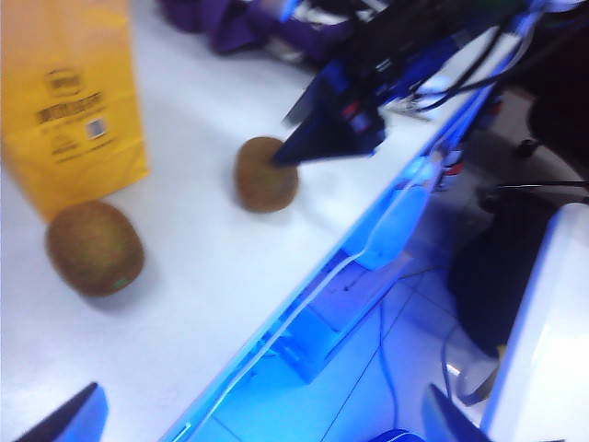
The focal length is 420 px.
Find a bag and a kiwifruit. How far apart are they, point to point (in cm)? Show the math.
Bag: at (72, 143), depth: about 30.7 cm
Kiwifruit: at (95, 249), depth: about 28.5 cm
Difference across the image: about 8.1 cm
Depth difference = 30.7 - 28.5 = 2.2 cm
Distance = sqrt(difference across the image^2 + depth difference^2) = sqrt(8.1^2 + 2.2^2) = 8.4 cm
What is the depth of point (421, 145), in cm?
47.5
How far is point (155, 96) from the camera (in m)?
0.451
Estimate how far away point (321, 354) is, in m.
0.851
